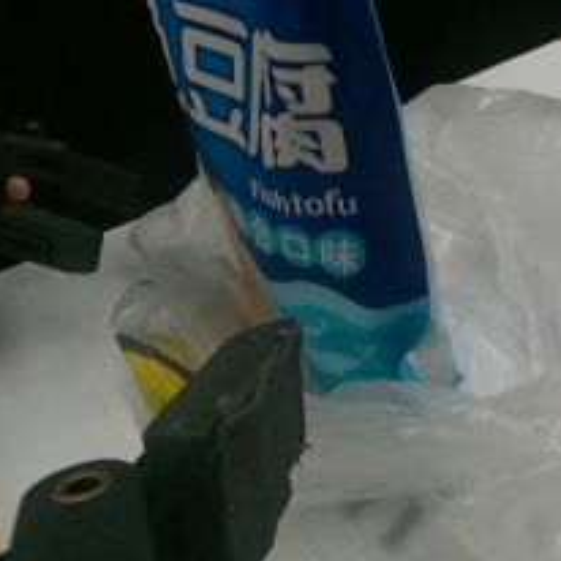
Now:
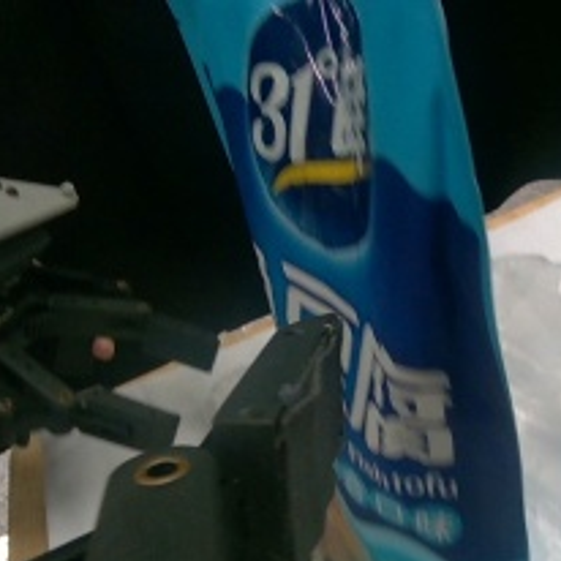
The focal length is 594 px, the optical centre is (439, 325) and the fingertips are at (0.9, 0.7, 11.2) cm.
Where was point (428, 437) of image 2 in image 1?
[320, 135]
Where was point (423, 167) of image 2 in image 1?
out of view
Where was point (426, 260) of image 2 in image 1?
out of view
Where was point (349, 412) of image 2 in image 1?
[248, 137]
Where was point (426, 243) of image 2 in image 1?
out of view
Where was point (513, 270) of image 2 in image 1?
[437, 102]
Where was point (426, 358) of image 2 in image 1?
[306, 31]
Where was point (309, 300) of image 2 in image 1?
[203, 36]
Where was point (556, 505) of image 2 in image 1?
[479, 308]
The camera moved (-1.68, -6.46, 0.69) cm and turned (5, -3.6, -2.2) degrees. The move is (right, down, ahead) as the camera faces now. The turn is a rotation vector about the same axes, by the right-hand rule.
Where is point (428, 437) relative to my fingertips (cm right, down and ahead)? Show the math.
In image 1: (320, 135)
Lens distortion: small
Without the rotation = (320, 135) rotated by (-5, 3.6, 2.2) degrees = (367, 189)
Shift in y = 189 - 437 = -248 px
Pixels from centre = 189 - 325 = -136 px
Depth = (focal length * move down - pixels from centre * move ahead) / shift = (594 * (-6.46) - (-136) * 0.69) / (-248) = (-3837.24 - (-93.84)) / (-248) = -3743.4 / (-248) = 15.1 cm
Right of the camera = (x - centre x) * depth / focal length = (428 - 439) * 15.1 / 594 = -0.3 cm
Down from the camera = (y - centre y) * depth / focal length = (437 - 325) * 15.1 / 594 = 2.8 cm
From the fingertips = (right, down, depth) - fingertips = (-0.3, 2.8, 15.1) - (0.9, 0.7, 11.2) = (-1.2, 2.1, 3.9) cm
Would the fingertips close on that exact spot? no
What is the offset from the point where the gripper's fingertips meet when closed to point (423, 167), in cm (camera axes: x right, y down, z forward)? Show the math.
In image 1: out of view, so can't triangulate
Depth by eye ≈ 11.9 cm
Right of the camera = (x - centre x) * depth / focal length = (423 - 439) * 11.9 / 594 = -0.3 cm
Down from the camera = (y - centre y) * depth / focal length = (167 - 325) * 11.9 / 594 = -3.2 cm
From the fingertips = (right, down, depth) - fingertips = (-0.3, -3.2, 11.9) - (0.9, 0.7, 11.2) = (-1.2, -3.9, 0.7) cm
Would the fingertips close on that exact spot? no
